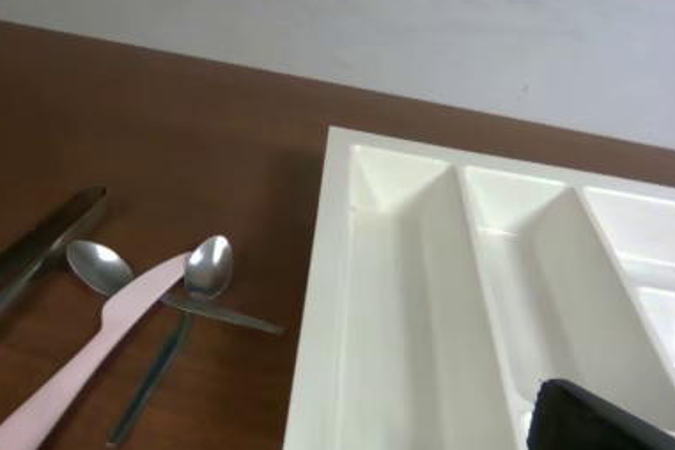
After a quarter turn clockwise, is the pink knife near (20, 433) above or below the spoon near (213, 261)?
Above
Split the photo with one vertical cut so the pink knife near (20, 433) and the spoon near (213, 261) land in different parts: is the pink knife near (20, 433) in the left or right part?
Left
